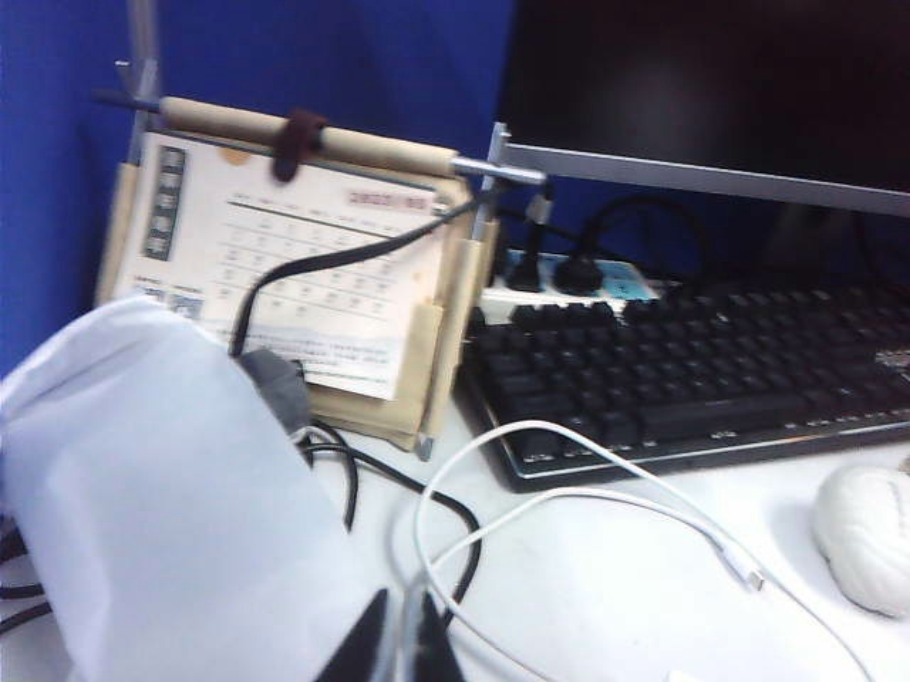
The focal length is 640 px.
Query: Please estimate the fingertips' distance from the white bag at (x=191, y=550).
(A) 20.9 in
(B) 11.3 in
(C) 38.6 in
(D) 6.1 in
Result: D
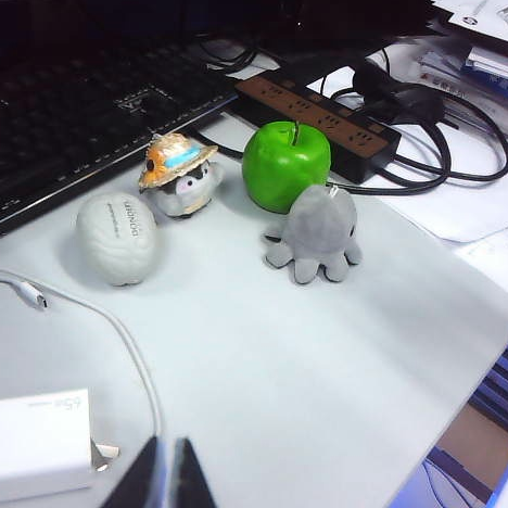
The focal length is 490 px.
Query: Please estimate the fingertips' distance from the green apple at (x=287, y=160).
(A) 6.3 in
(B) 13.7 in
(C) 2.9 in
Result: B
